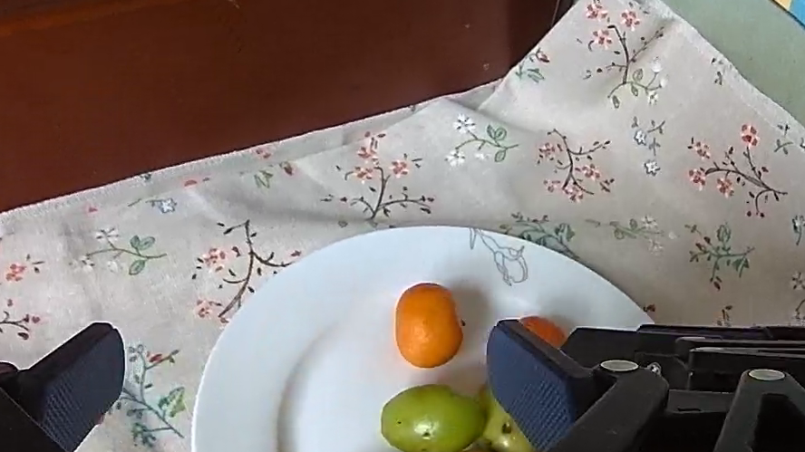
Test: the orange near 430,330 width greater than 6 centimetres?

No

